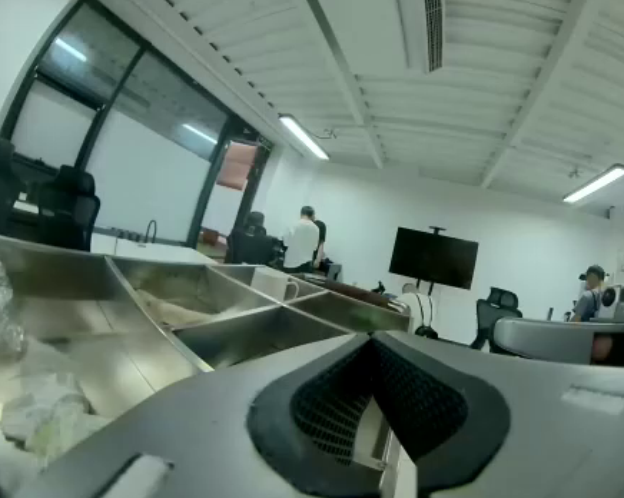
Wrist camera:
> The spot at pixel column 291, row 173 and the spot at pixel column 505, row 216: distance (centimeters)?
379.6 cm.
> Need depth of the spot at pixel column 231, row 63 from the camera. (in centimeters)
205.6 cm.
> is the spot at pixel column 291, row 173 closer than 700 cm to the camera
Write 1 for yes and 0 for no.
1
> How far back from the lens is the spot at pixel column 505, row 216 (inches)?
99.8 in.
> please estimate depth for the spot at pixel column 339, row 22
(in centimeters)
92.4 cm.
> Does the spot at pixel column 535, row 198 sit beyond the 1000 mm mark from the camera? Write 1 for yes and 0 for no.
1
